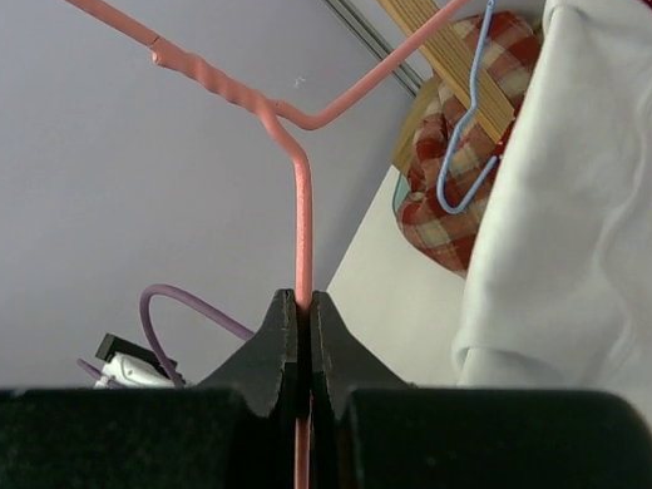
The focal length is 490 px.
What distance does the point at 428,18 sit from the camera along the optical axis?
544 mm

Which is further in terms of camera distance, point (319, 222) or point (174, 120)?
point (319, 222)

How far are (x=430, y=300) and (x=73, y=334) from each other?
0.610 meters

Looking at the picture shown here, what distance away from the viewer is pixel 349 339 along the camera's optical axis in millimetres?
101

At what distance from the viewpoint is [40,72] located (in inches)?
28.79

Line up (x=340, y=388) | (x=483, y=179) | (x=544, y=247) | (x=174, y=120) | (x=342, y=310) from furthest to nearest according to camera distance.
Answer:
(x=342, y=310) → (x=174, y=120) → (x=483, y=179) → (x=544, y=247) → (x=340, y=388)

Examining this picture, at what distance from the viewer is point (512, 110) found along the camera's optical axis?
0.654 meters

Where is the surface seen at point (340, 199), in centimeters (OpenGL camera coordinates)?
(3.2, 10.0, -109.8)

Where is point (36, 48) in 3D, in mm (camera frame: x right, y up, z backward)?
(-442, 300, -725)

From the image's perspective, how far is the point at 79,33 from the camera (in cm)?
75.3

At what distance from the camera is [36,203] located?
75.8 cm

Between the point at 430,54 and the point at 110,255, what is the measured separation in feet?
2.001

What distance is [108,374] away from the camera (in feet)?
1.703

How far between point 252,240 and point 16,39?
515 mm

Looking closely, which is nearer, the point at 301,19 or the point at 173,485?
the point at 173,485

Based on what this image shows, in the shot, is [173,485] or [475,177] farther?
[475,177]

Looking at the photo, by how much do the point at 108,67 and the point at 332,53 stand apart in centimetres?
45.6

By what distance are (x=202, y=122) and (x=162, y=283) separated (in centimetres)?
30.5

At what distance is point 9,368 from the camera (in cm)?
77.2

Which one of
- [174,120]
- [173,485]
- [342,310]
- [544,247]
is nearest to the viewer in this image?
[173,485]

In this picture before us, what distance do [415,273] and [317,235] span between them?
264 millimetres

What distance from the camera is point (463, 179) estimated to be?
2.376 feet

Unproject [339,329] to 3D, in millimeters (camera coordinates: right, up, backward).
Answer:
(3, -18, -108)
